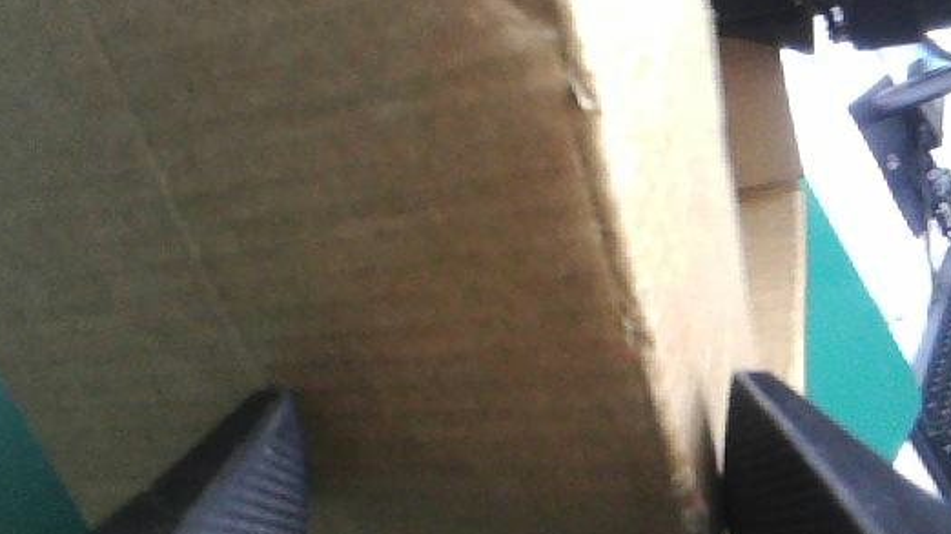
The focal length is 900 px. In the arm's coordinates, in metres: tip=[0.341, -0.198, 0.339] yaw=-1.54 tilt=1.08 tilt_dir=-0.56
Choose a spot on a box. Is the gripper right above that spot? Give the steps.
Box: pixel (328, 146)
Where the gripper would land: (512, 446)
Error right in the picture ≈ -0.040 m
Error up in the picture ≈ 0.025 m
Picture right, in the arm's axes = (cos(yaw), sin(yaw)) = (cos(-1.54), sin(-1.54)) = (0.031, -1.000)
Picture up, in the arm's axes = (-sin(yaw), cos(yaw)) = (1.000, 0.031)
Move = error right * picture right + error up * picture up = -0.040 * (0.031, -1.000) + 0.025 * (1.000, 0.031) = (0.024, 0.041) m
Goal = tip + move = (0.341, -0.198) + (0.024, 0.041) = (0.365, -0.157) m
Length of the move = sqrt(0.024^2 + 0.041^2) = 0.048 m
Lined up (within 0.02 m)? 0.048 >= 0.02, so no
